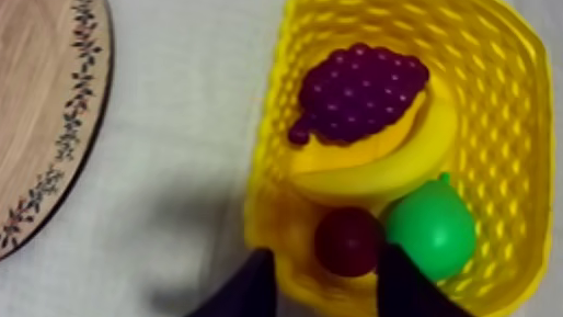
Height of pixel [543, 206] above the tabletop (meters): 0.095
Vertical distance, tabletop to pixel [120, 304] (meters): 0.000
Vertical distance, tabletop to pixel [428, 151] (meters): 0.033
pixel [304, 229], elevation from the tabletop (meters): 0.017
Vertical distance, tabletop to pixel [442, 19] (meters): 0.060
